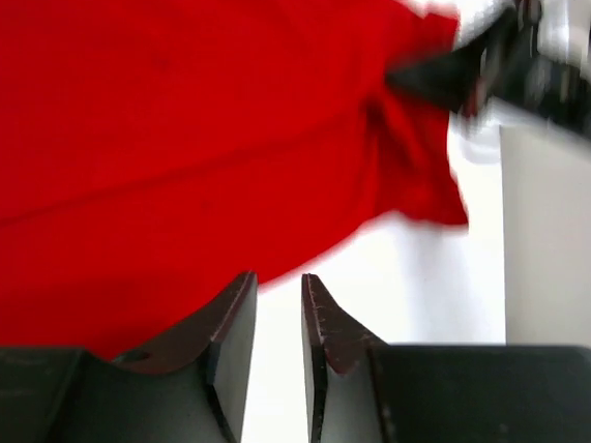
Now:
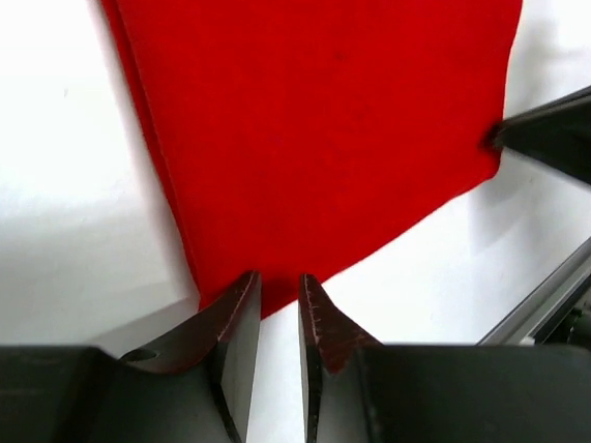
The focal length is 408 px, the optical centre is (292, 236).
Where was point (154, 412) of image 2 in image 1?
on the gripper
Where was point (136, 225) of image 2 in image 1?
hidden
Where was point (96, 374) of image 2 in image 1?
on the gripper
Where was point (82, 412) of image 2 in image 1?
on the gripper
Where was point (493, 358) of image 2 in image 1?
on the gripper
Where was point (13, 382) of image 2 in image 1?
on the gripper
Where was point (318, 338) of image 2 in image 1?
on the gripper
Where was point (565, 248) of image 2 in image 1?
hidden
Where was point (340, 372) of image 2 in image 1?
on the gripper
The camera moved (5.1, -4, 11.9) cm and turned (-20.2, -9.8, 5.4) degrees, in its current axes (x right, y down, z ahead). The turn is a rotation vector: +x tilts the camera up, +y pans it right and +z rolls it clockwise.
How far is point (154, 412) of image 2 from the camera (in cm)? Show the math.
Same point in image 1: it moves with the camera, so can't triangulate
Estimated depth ≈ 5.1 cm
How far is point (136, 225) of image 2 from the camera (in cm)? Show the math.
Same point in image 1: hidden, so can't triangulate
Estimated depth ≈ 12.4 cm
